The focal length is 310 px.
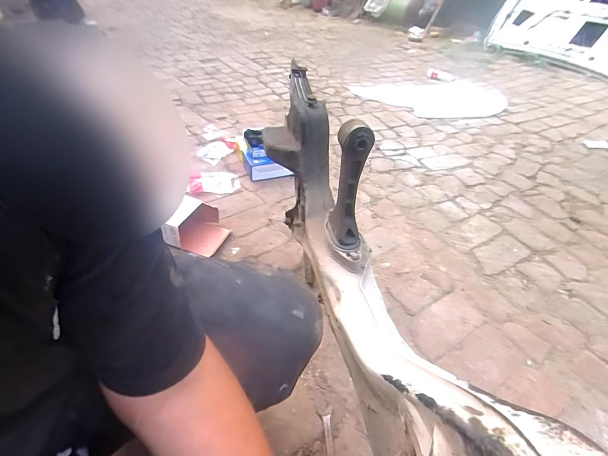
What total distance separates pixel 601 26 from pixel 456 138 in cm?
139.9

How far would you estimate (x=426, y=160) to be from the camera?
1.420m

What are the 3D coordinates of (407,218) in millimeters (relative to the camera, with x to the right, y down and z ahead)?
(390, -37, 1166)

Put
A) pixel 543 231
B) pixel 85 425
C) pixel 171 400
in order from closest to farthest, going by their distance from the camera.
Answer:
1. pixel 171 400
2. pixel 85 425
3. pixel 543 231

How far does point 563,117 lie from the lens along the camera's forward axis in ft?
5.364

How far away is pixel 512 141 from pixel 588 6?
1.170 m

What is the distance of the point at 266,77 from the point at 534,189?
6.003 ft

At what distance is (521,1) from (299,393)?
104.38 inches

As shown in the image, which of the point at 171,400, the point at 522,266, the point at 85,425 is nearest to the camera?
the point at 171,400

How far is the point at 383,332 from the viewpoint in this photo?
418 mm

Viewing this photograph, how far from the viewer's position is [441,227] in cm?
110.1

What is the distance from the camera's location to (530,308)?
0.865m

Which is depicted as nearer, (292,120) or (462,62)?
(292,120)

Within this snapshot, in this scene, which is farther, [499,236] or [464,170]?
[464,170]

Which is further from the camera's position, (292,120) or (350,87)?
(350,87)

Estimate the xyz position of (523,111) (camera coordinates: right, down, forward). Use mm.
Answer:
(1219, -648, 1713)

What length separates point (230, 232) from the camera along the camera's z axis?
1079mm

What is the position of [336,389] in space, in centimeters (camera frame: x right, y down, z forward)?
(7.3, 36.0, 69.0)

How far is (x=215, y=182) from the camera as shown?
1.257 metres

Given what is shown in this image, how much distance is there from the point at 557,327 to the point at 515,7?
2286 millimetres

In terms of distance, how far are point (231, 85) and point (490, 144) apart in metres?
1.666

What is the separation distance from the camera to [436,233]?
42.87 inches

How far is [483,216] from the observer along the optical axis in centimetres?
113.4
